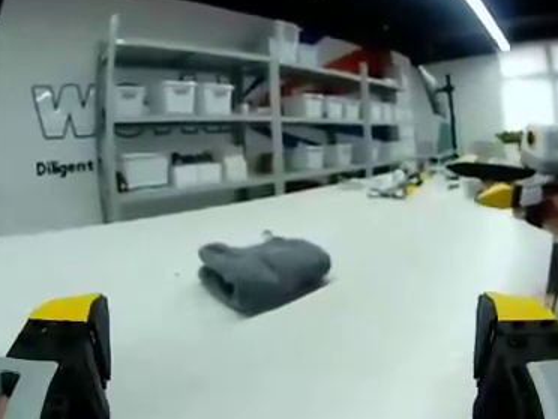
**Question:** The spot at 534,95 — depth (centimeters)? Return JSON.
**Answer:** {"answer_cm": 389.6}

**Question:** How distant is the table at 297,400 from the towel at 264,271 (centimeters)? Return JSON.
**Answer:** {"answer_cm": 24.8}

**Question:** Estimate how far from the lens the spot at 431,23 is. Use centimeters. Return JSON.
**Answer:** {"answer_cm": 414.1}

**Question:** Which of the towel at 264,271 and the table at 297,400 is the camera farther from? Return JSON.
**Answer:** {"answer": "towel"}

